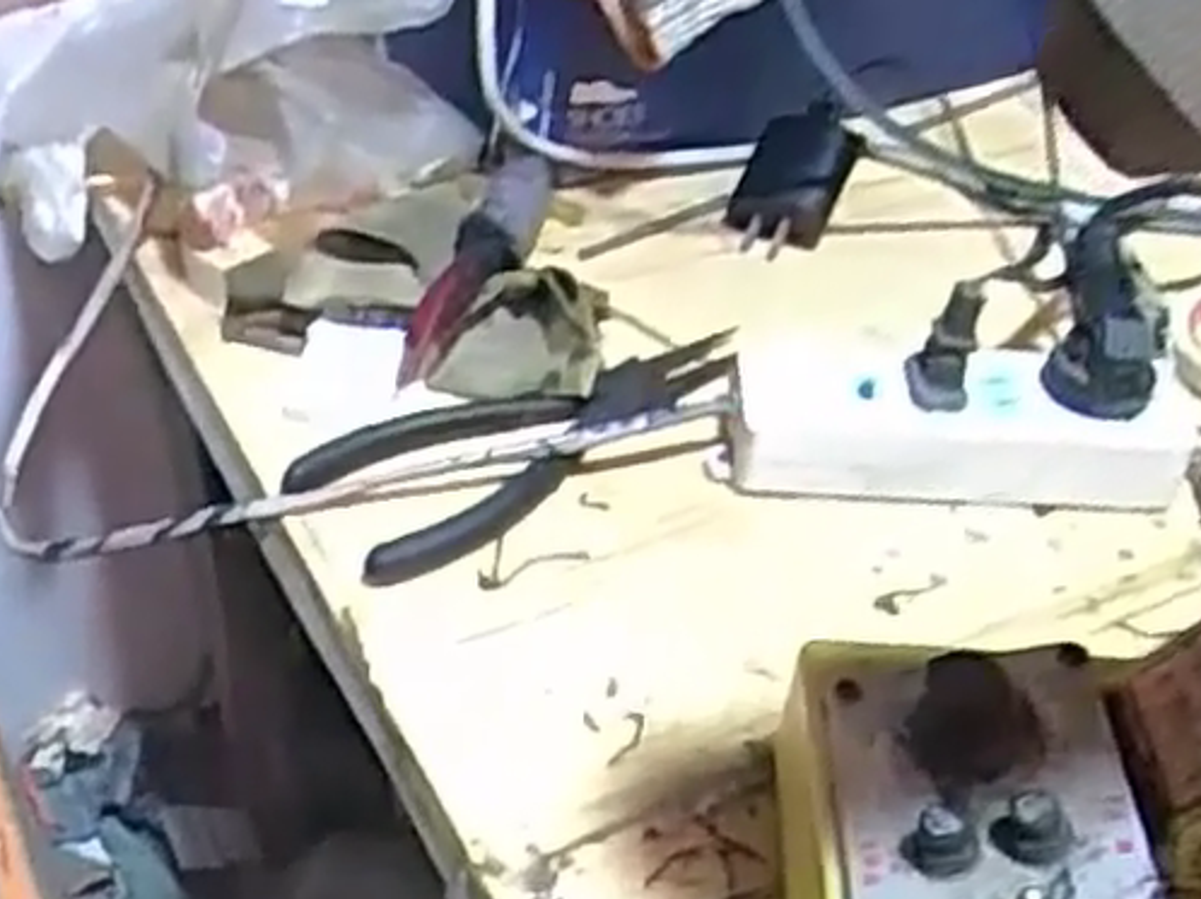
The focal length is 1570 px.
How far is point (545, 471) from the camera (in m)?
0.575
